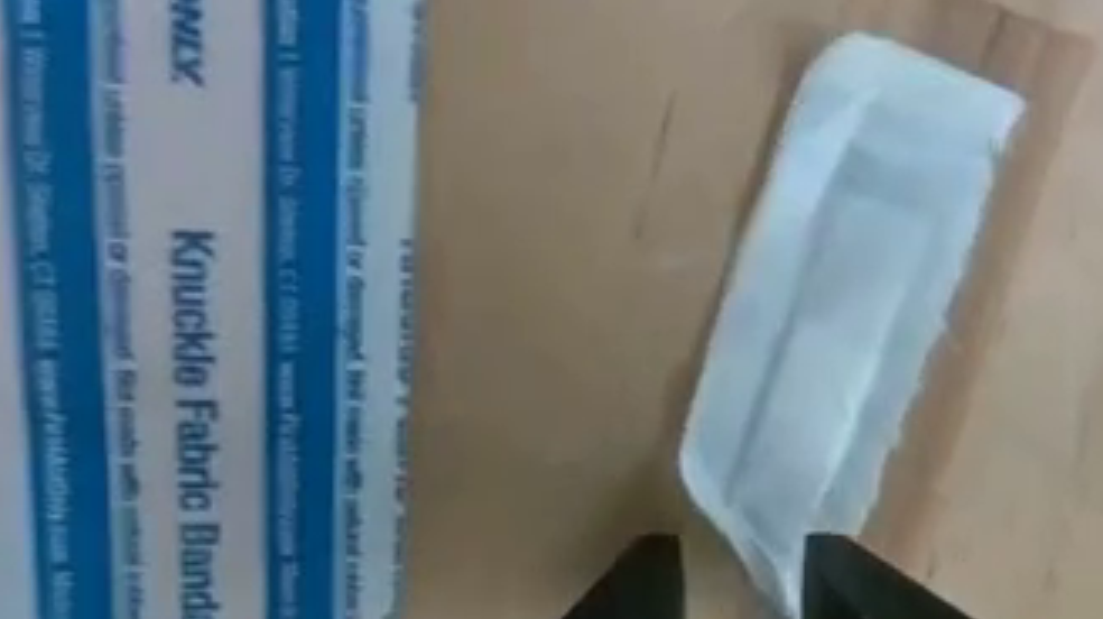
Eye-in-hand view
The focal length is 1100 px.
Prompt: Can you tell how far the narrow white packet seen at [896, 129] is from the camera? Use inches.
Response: 4.0 inches.

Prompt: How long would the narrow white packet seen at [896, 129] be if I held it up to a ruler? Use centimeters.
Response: 5.1 centimeters.

